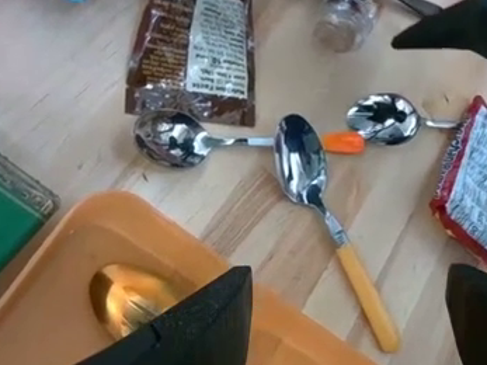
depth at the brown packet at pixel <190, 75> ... 271mm.
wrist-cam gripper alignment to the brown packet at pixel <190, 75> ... Left 83mm, up 35mm.
